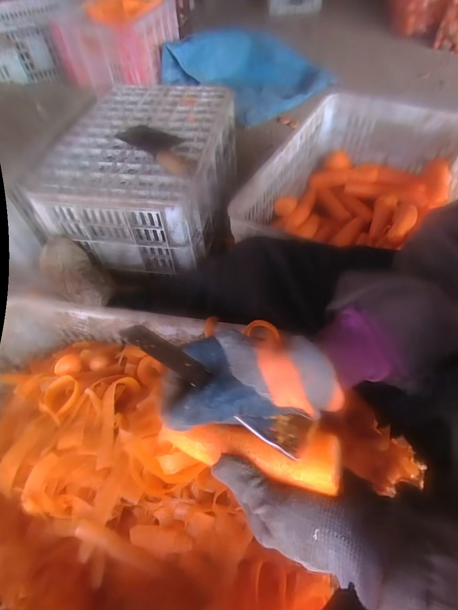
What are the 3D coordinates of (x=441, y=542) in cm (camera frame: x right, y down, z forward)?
(12.1, 13.5, 18.6)

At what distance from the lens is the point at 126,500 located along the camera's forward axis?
360mm

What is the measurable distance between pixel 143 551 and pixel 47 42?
73.38 inches

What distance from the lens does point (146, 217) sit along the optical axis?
60.8cm

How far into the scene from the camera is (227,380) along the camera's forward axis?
23.4 cm

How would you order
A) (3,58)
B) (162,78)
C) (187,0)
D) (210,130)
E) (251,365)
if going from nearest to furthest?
1. (251,365)
2. (210,130)
3. (3,58)
4. (162,78)
5. (187,0)

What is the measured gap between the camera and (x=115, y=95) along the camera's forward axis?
2.790 ft

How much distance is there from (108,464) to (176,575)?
0.13m

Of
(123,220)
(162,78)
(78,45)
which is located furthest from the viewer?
(162,78)

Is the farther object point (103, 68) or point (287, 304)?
point (103, 68)

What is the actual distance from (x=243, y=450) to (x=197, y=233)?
47.6 centimetres

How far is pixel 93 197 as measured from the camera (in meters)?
0.61

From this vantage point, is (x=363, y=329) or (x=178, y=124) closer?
(x=363, y=329)

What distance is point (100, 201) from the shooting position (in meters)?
0.61

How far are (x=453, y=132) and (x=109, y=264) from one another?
31.96 inches

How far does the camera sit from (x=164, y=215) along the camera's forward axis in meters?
0.59

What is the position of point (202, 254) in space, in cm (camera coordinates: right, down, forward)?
(-5.6, -10.7, 69.1)

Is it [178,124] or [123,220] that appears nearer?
[123,220]

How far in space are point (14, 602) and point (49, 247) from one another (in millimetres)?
540

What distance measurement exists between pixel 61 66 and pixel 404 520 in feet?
6.39

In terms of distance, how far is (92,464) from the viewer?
372 mm

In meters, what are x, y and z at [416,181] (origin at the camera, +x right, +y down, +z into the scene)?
(0.451, -0.297, 0.790)

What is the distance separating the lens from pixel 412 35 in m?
1.65
